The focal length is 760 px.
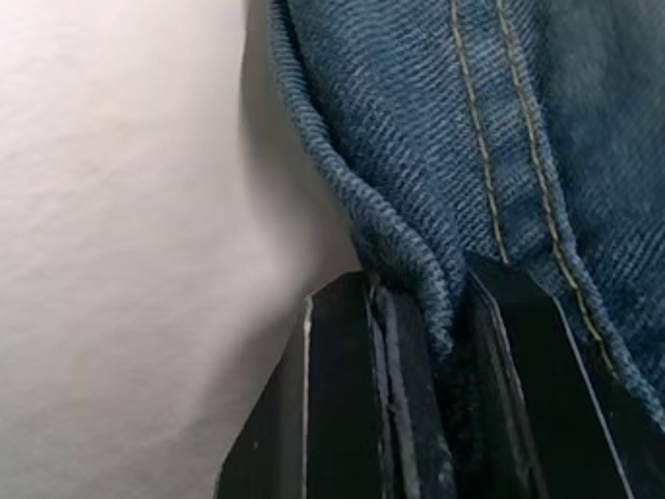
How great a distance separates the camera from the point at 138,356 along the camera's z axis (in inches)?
3.97

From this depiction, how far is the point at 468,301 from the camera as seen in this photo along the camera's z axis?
0.079 metres

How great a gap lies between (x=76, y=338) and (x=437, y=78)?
0.195 feet

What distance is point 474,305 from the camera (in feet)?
0.255

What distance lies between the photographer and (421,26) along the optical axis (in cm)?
10.7

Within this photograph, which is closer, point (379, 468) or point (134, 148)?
point (379, 468)

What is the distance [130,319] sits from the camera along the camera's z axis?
0.102m

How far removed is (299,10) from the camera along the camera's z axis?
0.336ft

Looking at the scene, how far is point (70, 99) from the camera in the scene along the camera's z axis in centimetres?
11.4

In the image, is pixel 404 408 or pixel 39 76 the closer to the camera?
pixel 404 408

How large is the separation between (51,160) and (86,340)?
1.09 inches

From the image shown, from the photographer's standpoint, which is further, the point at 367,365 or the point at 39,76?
the point at 39,76

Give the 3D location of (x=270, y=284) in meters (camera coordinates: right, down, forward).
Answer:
(-0.009, 0.005, 0.106)

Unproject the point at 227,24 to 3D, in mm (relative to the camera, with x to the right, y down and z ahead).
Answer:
(-17, -36, 122)

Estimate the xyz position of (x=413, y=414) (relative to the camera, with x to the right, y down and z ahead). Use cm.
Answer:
(0.7, 1.4, 6.5)

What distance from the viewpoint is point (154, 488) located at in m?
0.095

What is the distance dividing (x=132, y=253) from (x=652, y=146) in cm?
7.5

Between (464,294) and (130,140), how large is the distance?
57 millimetres

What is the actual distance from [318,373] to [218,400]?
3.5 cm

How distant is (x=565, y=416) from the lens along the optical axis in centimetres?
6.3

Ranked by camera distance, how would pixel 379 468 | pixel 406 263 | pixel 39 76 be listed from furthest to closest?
pixel 39 76 > pixel 406 263 > pixel 379 468

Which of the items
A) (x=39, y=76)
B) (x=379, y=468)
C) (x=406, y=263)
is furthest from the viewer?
(x=39, y=76)
